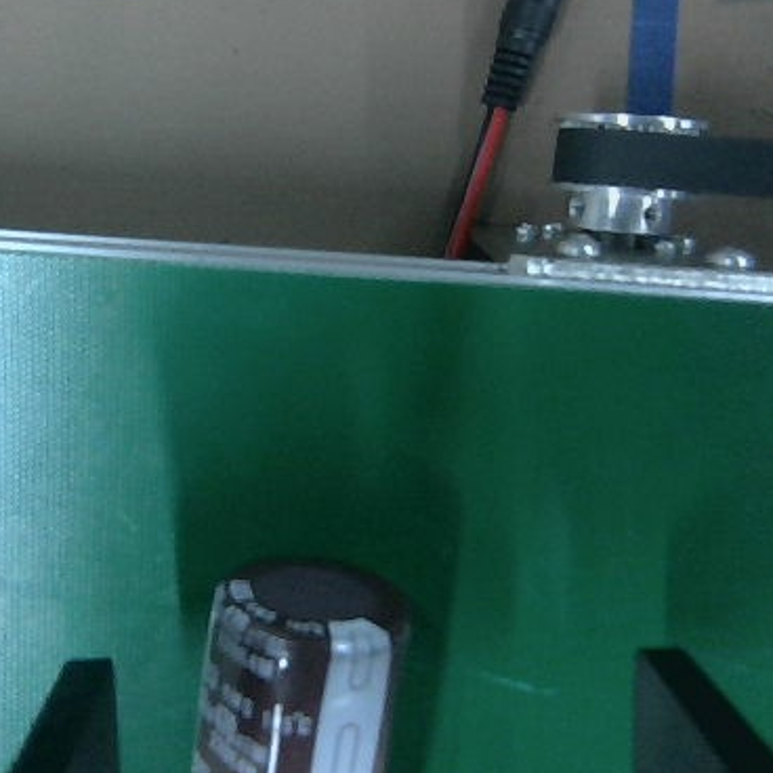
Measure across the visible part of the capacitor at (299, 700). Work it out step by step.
Physical span ≈ 3.0 cm
Endpoints: (200, 689), (390, 710)
Span in pixels = √((390 - 200)² + (710 - 689)²) = 191 px
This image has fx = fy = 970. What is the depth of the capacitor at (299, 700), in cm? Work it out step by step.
Distance from the camera = focal length · physical span / span in pixels = 970 · 3.0 / 191 = 15.2 cm
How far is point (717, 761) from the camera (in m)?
0.12
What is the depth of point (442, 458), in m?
0.16
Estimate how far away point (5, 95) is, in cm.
21.8
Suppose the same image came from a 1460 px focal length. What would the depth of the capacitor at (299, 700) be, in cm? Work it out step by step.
Distance from the camera = focal length · physical span / span in pixels = 1460 · 3.0 / 191 = 22.9 cm
